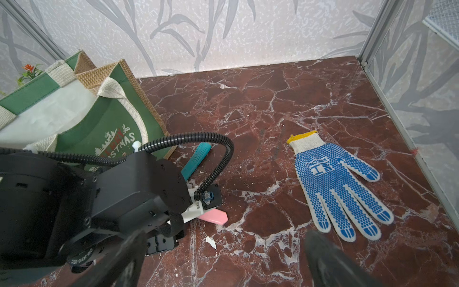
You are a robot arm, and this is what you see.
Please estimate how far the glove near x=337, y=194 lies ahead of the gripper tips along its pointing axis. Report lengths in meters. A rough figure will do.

Approx. 0.18 meters.

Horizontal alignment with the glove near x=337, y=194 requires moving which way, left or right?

Right.

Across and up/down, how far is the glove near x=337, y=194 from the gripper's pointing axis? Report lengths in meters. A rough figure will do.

Right by 0.22 meters / down by 0.13 meters.

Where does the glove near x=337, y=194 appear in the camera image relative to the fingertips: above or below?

Above.

